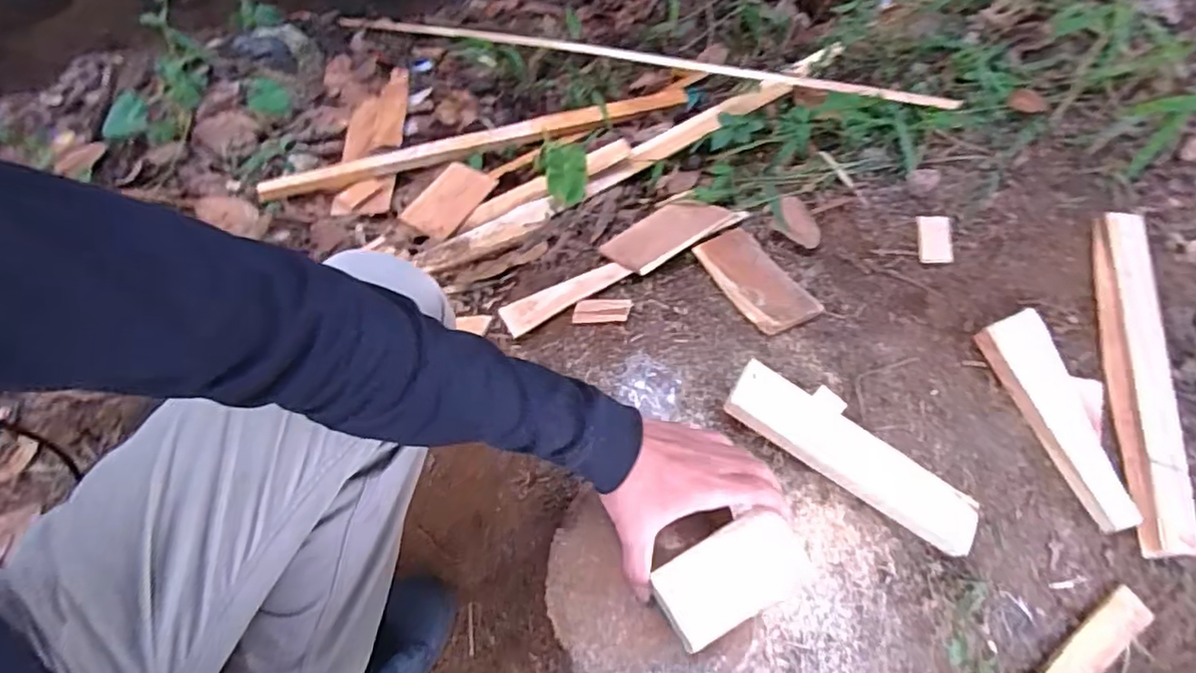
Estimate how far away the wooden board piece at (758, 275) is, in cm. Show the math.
Edges: (709, 238), (797, 324)
Real size ≈ 16.5 cm
Apparent size = sqrt((797 - 709)^2 + (324 - 238)^2) = 123 px
Focal length ≈ 640 px
Depth = focal length * real size / apparent size = 640 * 16.5 / 123 = 85.9 cm
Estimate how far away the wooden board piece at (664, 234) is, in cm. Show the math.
Edges: (600, 252), (746, 213)
Real size ≈ 22.4 cm
Apparent size = sqrt((746 - 600)^2 + (252 - 213)^2) = 151 px
Depth = focal length * real size / apparent size = 640 * 22.4 / 151 = 94.9 cm
